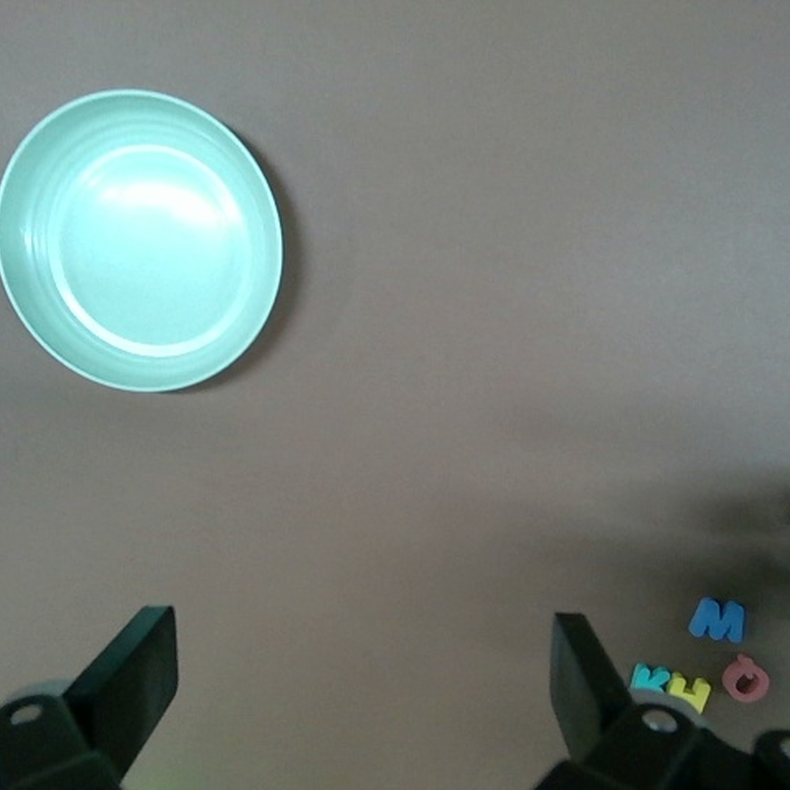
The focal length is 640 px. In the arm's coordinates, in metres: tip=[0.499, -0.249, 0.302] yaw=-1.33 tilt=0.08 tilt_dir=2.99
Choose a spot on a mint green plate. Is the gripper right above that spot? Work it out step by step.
Mint green plate: pixel (139, 239)
Where the gripper would land: (403, 419)
Gap right in the picture: about -0.183 m
Gap up in the picture: about 0.134 m
Picture right, in the arm's axes = (cos(yaw), sin(yaw)) = (cos(-1.33), sin(-1.33)) = (0.238, -0.971)
Picture up, in the arm's axes = (-sin(yaw), cos(yaw)) = (0.971, 0.238)
Move = gap right * picture right + gap up * picture up = -0.183 * (0.238, -0.971) + 0.134 * (0.971, 0.238) = (0.087, 0.210) m
Target = tip + move = (0.499, -0.249) + (0.087, 0.210) = (0.586, -0.039) m
Distance to move = sqrt(0.087^2 + 0.210^2) = 0.227 m
Lined up (within 0.02 m)? 0.227 >= 0.02, so no
